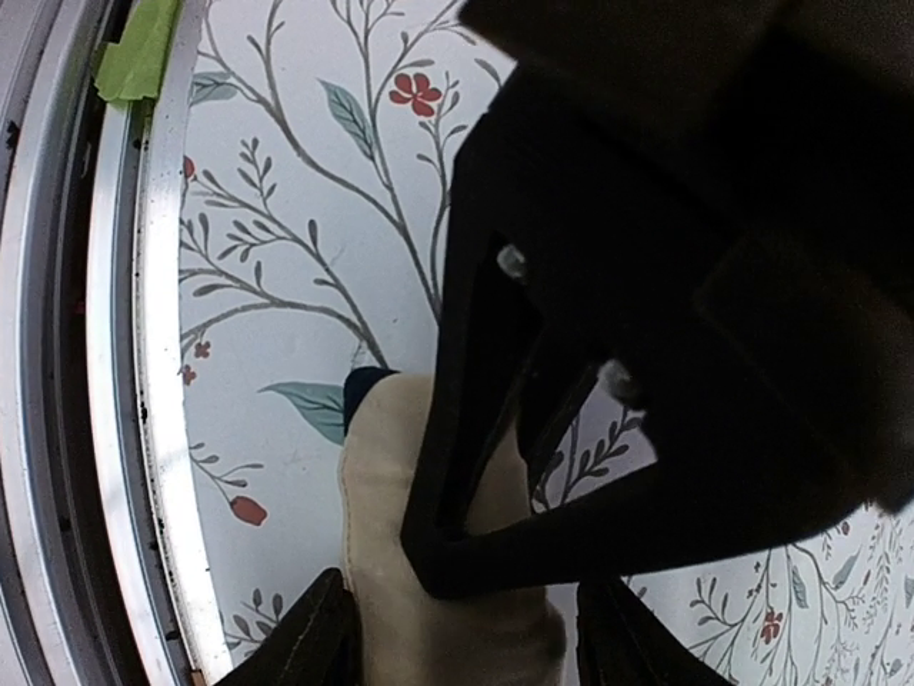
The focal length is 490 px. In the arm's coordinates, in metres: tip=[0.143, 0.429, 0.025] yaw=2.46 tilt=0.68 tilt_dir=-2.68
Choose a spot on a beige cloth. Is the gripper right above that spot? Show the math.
Beige cloth: at (503, 639)
Going straight down, the gripper lands at: (465, 588)
Error right in the image: about 0.005 m
Error up in the image: about -0.009 m
Image right, in the arm's axes = (cos(yaw), sin(yaw)) = (cos(2.46), sin(2.46)) = (-0.777, 0.630)
Image up, in the arm's axes = (-sin(yaw), cos(yaw)) = (-0.630, -0.777)
Move = error right * image right + error up * image up = 0.005 * (-0.777, 0.630) + (-0.009) * (-0.630, -0.777) = (0.002, 0.010) m
Target = tip + move = (0.143, 0.429) + (0.002, 0.010) = (0.145, 0.439) m
Distance to move = sqrt(0.002^2 + 0.010^2) = 0.010 m
Lined up (within 0.02 m)? 0.010 < 0.02, so yes
